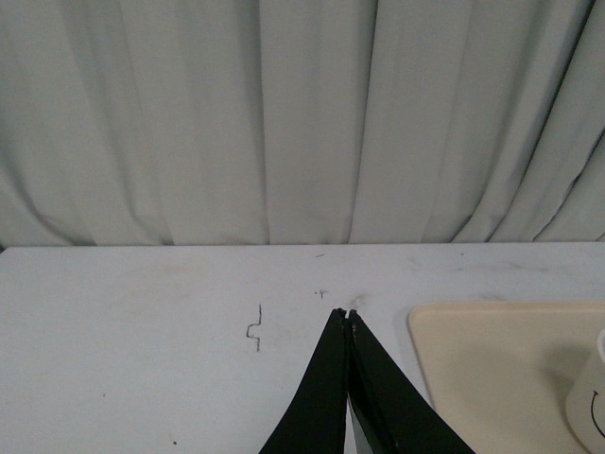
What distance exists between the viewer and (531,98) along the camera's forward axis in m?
0.424

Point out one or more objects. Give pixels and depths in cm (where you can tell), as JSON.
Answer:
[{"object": "mug", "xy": [591, 402]}, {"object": "plate", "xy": [492, 363], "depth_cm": 38.1}]

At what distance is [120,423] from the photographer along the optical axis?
12.80 inches

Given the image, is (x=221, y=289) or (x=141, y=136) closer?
(x=141, y=136)

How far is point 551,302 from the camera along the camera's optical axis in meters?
0.449

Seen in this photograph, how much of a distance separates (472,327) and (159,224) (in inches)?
16.84

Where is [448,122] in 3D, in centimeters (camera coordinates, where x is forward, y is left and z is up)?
(43.7, -17.0, 12.8)

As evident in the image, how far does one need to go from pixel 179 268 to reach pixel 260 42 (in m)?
0.309

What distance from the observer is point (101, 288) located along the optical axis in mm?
486

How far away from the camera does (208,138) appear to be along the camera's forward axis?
0.441m

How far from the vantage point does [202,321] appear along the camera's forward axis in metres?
0.436

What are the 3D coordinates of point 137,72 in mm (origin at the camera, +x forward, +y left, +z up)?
(393, 173, 168)

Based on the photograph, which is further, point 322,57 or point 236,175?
point 236,175

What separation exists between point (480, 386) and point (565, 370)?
9.5 centimetres

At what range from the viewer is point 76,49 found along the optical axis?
38.2 cm

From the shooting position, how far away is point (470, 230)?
55.4cm

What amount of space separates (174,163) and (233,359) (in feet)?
0.795

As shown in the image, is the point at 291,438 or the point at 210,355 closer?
the point at 291,438
